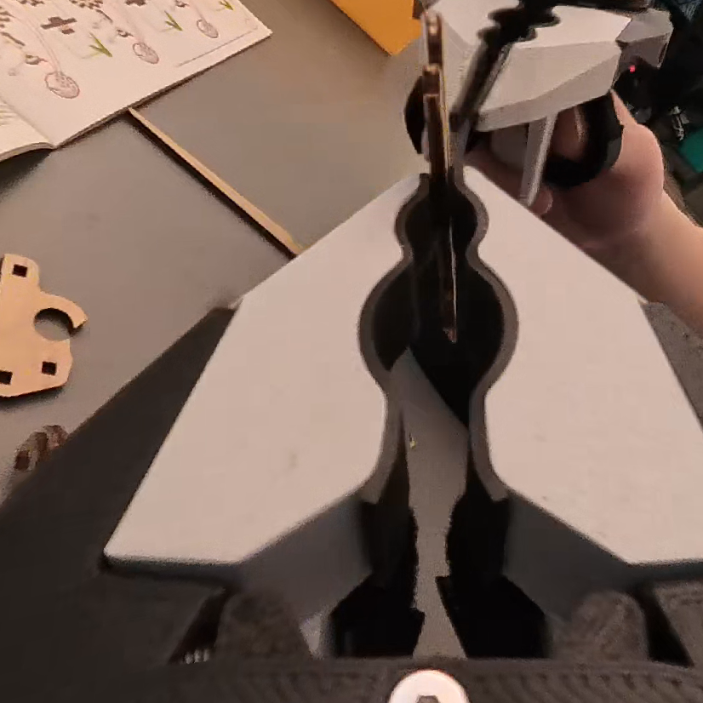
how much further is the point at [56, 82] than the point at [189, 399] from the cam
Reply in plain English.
The additional distance from the camera to the point at [56, 82], beyond the point at [189, 399], is 129mm.
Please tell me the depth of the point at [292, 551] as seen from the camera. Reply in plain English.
The estimated depth of the point at [292, 551] from the camera is 72mm.
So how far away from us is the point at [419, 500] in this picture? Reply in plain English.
The distance between the lens and the point at [419, 500] is 235mm.
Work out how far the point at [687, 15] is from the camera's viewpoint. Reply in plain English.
From the viewpoint of this photo, the point at [687, 15] is 1617mm away.
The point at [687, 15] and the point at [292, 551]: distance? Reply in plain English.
The point at [687, 15] and the point at [292, 551] are 2026mm apart.
